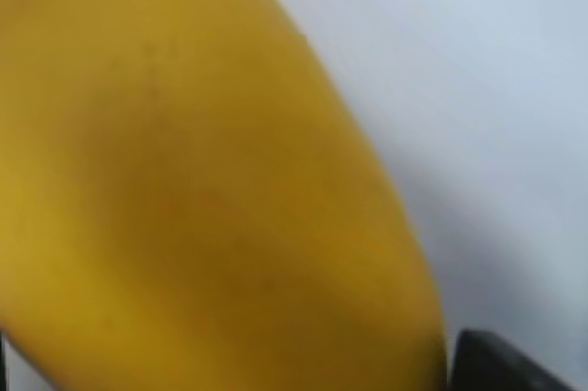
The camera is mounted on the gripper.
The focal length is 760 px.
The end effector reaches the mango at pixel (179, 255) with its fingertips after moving 0.2 inches to the left, 1.2 inches up and 0.6 inches back.
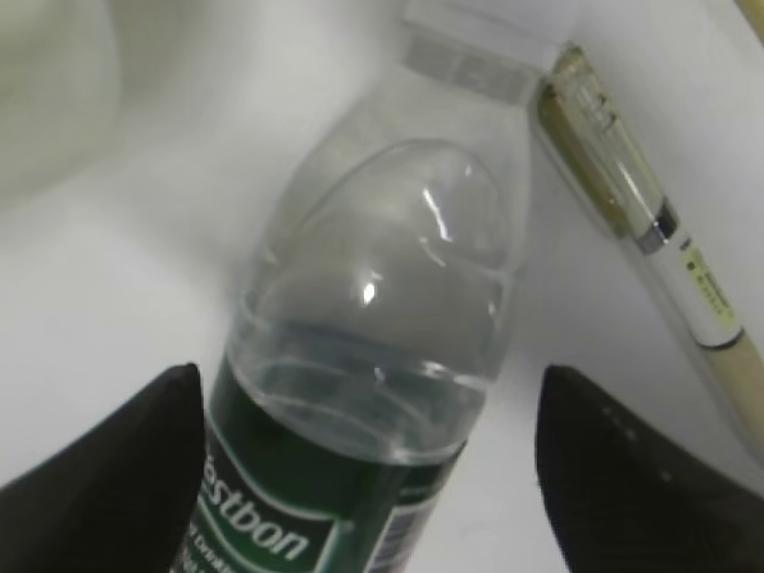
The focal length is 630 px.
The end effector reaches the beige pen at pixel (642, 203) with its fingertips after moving 2.6 inches to the right, 1.1 inches up and 1.8 inches forward.
